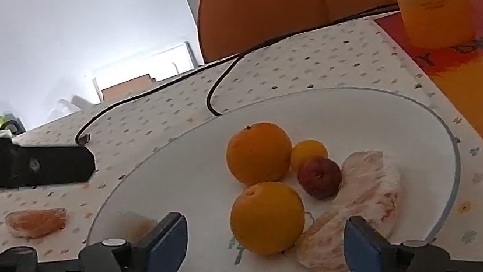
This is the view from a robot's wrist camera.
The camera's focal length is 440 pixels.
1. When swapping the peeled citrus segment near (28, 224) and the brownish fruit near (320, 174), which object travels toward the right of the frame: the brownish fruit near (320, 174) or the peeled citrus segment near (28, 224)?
the peeled citrus segment
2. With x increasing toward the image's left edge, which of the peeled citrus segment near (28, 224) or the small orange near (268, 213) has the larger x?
the peeled citrus segment
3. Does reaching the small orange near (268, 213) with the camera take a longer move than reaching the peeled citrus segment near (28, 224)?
no
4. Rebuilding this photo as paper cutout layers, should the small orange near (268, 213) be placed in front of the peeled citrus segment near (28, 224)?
yes
